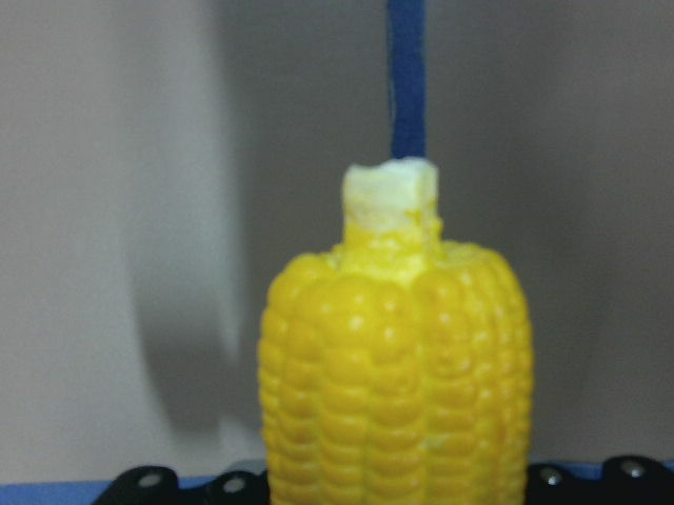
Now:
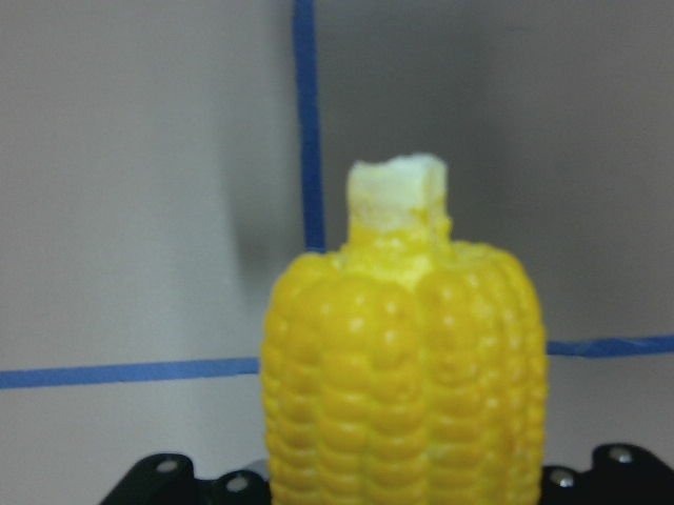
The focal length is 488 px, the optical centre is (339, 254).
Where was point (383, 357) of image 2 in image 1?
moved
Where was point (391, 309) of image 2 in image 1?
moved
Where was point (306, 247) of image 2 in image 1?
hidden
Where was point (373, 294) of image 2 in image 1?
moved
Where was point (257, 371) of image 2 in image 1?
hidden
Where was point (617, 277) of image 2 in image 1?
out of view
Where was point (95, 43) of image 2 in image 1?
out of view
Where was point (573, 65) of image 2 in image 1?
out of view
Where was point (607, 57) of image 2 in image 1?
out of view
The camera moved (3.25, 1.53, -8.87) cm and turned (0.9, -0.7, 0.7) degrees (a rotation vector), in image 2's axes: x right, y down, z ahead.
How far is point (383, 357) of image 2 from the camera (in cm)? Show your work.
In image 1: it moved, so can't triangulate
Depth by eye ≈ 9.2 cm
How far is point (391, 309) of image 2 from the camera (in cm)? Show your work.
In image 1: it moved, so can't triangulate
Depth by eye ≈ 9.5 cm
